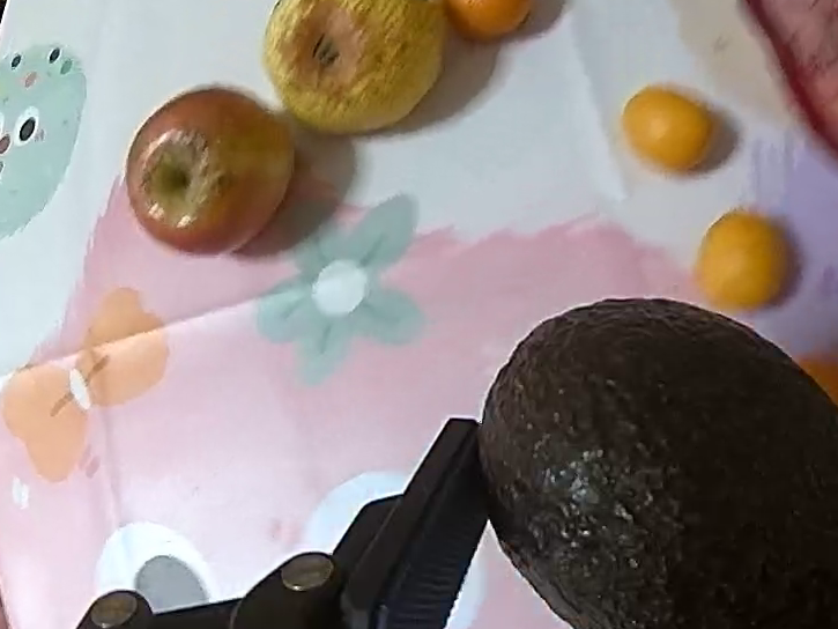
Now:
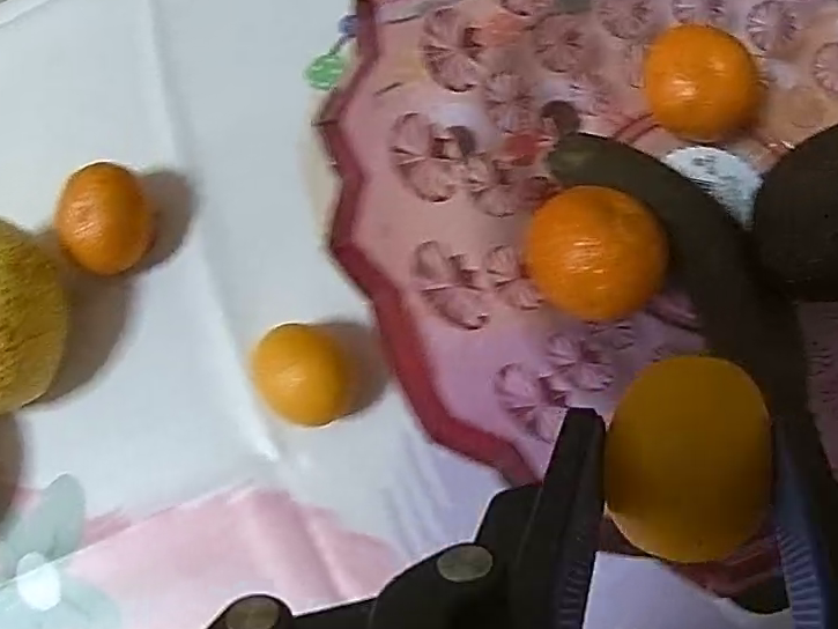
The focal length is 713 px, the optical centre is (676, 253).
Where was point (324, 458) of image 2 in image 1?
[668, 204]
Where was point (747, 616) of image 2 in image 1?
out of view
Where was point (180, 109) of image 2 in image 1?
out of view
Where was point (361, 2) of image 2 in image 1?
out of view
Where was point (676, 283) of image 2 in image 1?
out of view
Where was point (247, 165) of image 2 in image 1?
out of view
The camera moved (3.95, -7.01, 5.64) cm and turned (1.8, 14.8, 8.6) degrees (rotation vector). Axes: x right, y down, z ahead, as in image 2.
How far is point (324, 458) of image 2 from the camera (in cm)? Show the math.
In image 1: (668, 204)
Lens distortion: too large to triangulate
Depth by eye ≈ 20.6 cm
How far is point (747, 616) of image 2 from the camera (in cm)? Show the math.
In image 1: out of view, so can't triangulate
Depth by eye ≈ 22.8 cm
